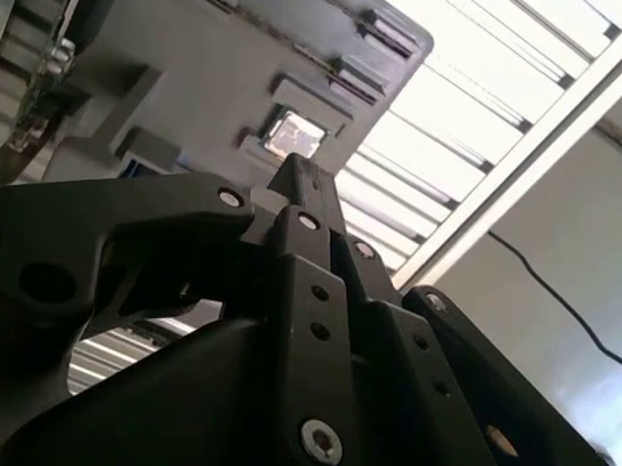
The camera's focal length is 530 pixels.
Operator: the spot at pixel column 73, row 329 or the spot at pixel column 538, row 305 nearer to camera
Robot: The spot at pixel column 73, row 329.
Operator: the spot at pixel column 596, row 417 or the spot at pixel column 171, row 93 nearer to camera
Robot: The spot at pixel column 171, row 93.
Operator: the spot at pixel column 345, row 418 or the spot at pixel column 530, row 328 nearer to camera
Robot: The spot at pixel column 345, row 418.
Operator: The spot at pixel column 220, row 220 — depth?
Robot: 4.1 in.
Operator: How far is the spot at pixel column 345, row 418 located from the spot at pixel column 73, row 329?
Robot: 1.5 in.
